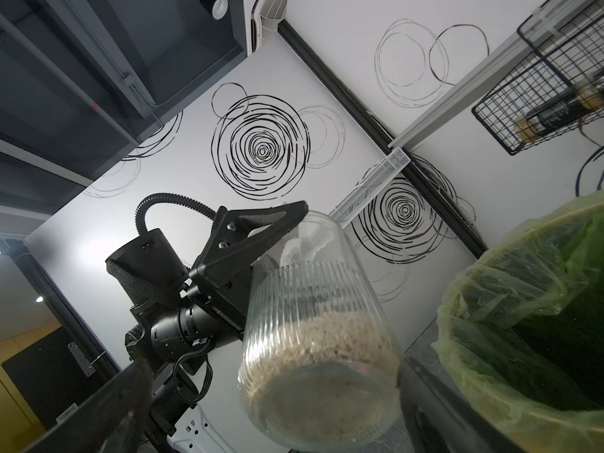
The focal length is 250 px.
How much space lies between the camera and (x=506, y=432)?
178 millimetres

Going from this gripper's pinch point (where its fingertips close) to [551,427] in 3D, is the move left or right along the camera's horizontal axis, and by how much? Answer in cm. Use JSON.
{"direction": "right", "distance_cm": 15.0}

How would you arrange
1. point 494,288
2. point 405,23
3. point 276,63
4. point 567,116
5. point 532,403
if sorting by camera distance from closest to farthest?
point 532,403 < point 494,288 < point 567,116 < point 405,23 < point 276,63

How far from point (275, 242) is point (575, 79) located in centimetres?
53.5

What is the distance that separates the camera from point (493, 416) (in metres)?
0.19

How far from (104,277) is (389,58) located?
37.46 inches

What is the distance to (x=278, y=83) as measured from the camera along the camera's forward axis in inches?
32.51

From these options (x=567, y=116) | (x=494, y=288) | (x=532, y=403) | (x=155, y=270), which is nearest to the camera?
(x=532, y=403)

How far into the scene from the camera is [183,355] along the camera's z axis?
232 millimetres

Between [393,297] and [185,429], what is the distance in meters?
0.63

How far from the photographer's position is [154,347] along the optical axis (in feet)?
0.77

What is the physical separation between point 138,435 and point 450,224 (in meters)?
0.93

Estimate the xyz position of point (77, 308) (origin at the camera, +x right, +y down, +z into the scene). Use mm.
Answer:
(-638, 217, 654)

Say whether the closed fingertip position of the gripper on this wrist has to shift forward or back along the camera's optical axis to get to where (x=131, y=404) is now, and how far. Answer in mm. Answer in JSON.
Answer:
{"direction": "back", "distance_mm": 20}

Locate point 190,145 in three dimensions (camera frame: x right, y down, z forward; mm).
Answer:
(-351, -236, 757)

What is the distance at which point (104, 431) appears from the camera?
63 mm

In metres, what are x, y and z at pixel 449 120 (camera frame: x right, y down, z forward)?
(0.361, -0.246, 0.670)

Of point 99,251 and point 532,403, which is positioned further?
point 99,251

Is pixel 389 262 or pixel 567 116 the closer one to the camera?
pixel 567 116

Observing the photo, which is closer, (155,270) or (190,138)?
(155,270)

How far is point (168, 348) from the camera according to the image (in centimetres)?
23.1

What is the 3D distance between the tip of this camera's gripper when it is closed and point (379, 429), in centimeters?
5.6

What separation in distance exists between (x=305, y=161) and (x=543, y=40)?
20.94 inches

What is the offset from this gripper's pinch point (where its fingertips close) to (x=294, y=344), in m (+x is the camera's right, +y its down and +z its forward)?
(0.006, -0.005, 0.009)

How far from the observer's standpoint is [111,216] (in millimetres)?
695

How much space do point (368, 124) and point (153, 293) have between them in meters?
0.80

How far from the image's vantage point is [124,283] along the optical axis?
0.22m
